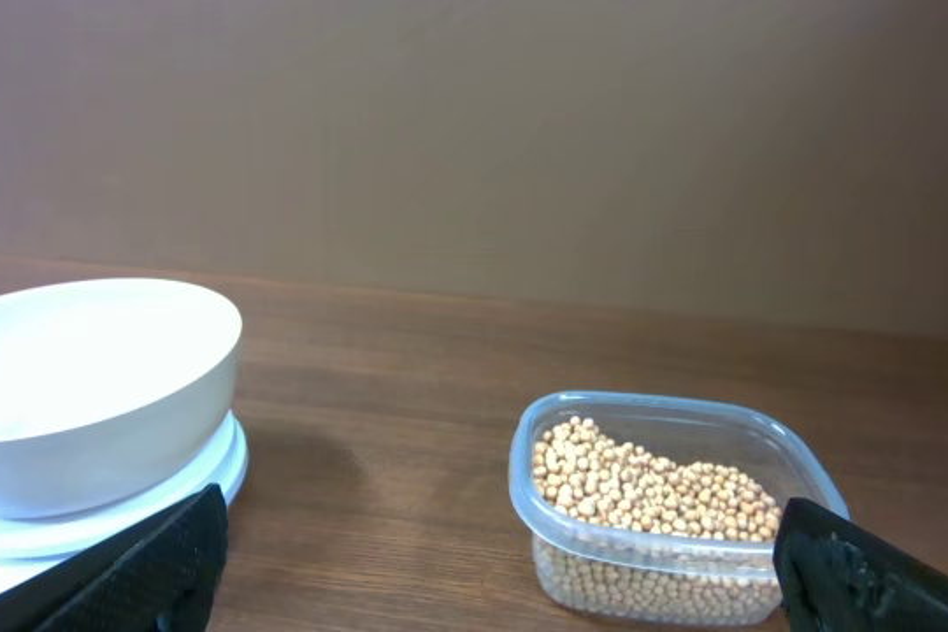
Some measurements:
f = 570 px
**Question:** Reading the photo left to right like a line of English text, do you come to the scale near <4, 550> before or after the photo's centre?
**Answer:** Before.

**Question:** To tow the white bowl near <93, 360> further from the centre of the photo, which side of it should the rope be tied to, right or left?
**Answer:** Left.

